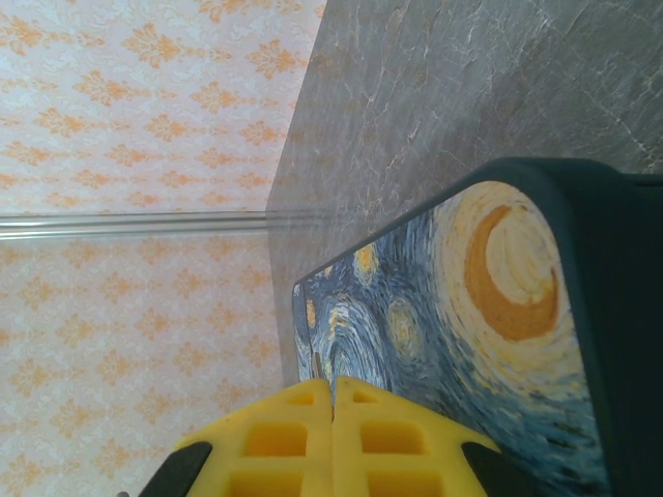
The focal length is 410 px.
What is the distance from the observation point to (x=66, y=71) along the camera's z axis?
0.430m

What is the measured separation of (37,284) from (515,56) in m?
0.822

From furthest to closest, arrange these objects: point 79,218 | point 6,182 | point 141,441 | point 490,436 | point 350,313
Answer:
point 79,218 > point 141,441 > point 6,182 > point 350,313 > point 490,436

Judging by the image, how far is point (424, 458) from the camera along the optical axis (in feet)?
0.199

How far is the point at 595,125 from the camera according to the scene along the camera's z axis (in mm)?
125

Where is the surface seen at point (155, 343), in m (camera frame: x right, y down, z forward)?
(-0.324, 0.177, 0.726)

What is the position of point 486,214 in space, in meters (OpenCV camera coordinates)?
(0.025, -0.005, 0.068)

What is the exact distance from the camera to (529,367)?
0.197 ft

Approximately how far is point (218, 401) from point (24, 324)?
0.351 meters

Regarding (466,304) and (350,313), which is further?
(350,313)

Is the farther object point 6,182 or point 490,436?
point 6,182

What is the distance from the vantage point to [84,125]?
0.514 metres

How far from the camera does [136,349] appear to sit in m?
0.714

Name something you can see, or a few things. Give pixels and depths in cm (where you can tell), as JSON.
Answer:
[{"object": "lid", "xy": [456, 300], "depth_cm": 7.7}, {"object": "key", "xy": [318, 364]}]

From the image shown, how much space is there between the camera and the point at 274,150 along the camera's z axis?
24.54 inches

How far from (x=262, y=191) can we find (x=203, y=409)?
1.326 ft

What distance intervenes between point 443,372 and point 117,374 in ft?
2.477

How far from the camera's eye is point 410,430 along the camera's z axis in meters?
0.072
